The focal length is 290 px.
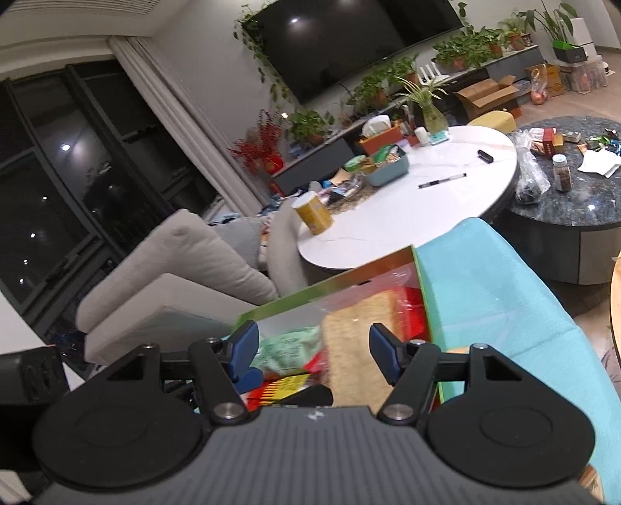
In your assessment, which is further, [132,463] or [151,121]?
[151,121]

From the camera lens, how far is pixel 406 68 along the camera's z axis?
5.745ft

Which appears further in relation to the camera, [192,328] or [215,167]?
[215,167]

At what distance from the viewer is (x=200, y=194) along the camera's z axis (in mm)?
2193

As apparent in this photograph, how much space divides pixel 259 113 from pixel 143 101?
3.333 feet

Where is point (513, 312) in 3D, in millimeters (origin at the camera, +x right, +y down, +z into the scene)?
(200, 55, 235)

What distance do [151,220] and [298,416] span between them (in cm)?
196.2

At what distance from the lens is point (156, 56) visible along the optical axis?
69.34 inches

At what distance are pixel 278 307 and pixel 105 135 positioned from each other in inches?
74.99

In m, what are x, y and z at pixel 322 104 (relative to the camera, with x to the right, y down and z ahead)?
(0.070, -1.230, 2.085)

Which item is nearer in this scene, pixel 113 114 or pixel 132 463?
pixel 132 463

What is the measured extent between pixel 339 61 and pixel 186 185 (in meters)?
1.54

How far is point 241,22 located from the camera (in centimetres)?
167.9

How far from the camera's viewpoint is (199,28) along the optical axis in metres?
1.72

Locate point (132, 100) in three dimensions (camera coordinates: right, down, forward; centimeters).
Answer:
(-144.4, -124.6, 170.4)

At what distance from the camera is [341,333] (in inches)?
9.61

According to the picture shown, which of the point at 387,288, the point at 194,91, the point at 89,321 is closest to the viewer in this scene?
the point at 387,288

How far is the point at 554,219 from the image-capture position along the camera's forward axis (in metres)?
0.46

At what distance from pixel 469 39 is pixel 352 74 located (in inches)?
40.75

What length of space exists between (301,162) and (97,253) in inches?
63.37

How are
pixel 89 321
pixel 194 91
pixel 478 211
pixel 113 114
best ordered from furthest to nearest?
pixel 194 91
pixel 113 114
pixel 89 321
pixel 478 211

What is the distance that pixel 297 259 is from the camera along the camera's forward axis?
0.88 metres

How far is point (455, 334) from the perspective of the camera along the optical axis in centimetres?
26.5
